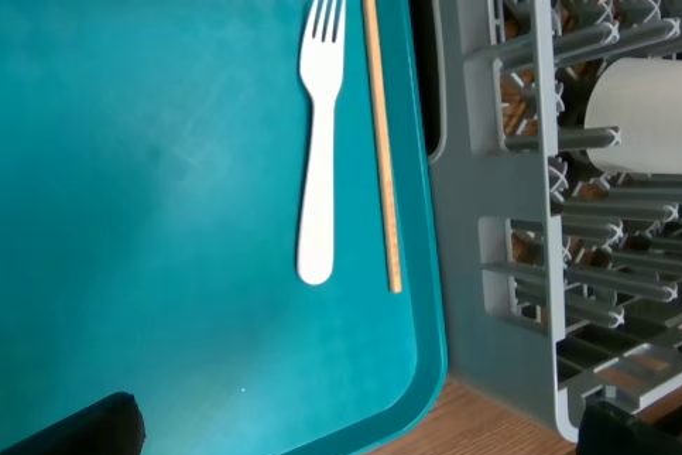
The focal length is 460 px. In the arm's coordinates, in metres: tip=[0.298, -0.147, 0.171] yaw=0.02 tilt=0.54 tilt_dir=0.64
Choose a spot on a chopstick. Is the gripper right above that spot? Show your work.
Chopstick: pixel (374, 51)
Where the gripper would land: (216, 272)
Offset right in the picture ≈ 0.092 m
Offset up in the picture ≈ 0.126 m
Picture right, in the arm's axes = (cos(yaw), sin(yaw)) = (cos(0.02), sin(0.02)) = (1.000, 0.020)
Picture up, in the arm's axes = (-sin(yaw), cos(yaw)) = (-0.020, 1.000)
Move = offset right × picture right + offset up × picture up = 0.092 × (1.000, 0.020) + 0.126 × (-0.020, 1.000) = (0.089, 0.128) m
New position = tip + move = (0.298, -0.147) + (0.089, 0.128) = (0.387, -0.019) m
Distance to move = √(0.089² + 0.128²) = 0.156 m
Lined up (within 0.02 m)? 0.156 ≥ 0.02, so no
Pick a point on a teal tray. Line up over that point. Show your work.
Teal tray: pixel (108, 112)
Where the gripper would land: (216, 272)
Offset right in the picture ≈ -0.048 m
Offset up in the picture ≈ 0.082 m
Picture right, in the arm's axes = (cos(yaw), sin(yaw)) = (cos(0.02), sin(0.02)) = (1.000, 0.020)
Picture up, in the arm's axes = (-sin(yaw), cos(yaw)) = (-0.020, 1.000)
Move = offset right × picture right + offset up × picture up = -0.048 × (1.000, 0.020) + 0.082 × (-0.020, 1.000) = (-0.050, 0.081) m
New position = tip + move = (0.298, -0.147) + (-0.050, 0.081) = (0.248, -0.066) m
Distance to move = √((-0.050)² + 0.081²) = 0.095 m
Lined up before moving (within 0.02 m)? 0.095 ≥ 0.02, so no
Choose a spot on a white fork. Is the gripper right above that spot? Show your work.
White fork: pixel (324, 36)
Where the gripper would land: (216, 272)
Offset right in the picture ≈ 0.062 m
Offset up in the picture ≈ 0.131 m
Picture right, in the arm's axes = (cos(yaw), sin(yaw)) = (cos(0.02), sin(0.02)) = (1.000, 0.020)
Picture up, in the arm's axes = (-sin(yaw), cos(yaw)) = (-0.020, 1.000)
Move = offset right × picture right + offset up × picture up = 0.062 × (1.000, 0.020) + 0.131 × (-0.020, 1.000) = (0.059, 0.132) m
New position = tip + move = (0.298, -0.147) + (0.059, 0.132) = (0.357, -0.015) m
Distance to move = √(0.059² + 0.132²) = 0.145 m
Lined up (within 0.02 m)? 0.145 ≥ 0.02, so no
